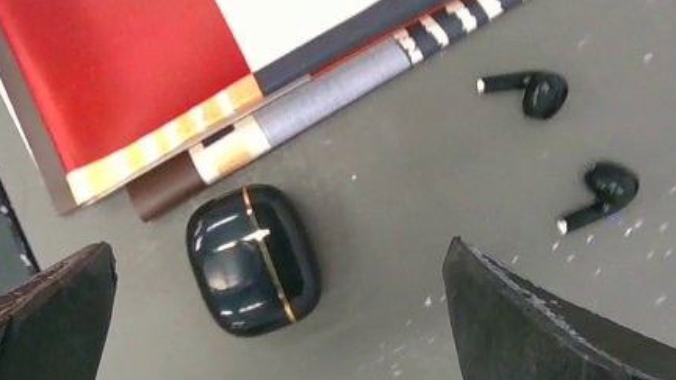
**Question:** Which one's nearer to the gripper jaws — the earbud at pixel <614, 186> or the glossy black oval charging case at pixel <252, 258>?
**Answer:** the glossy black oval charging case

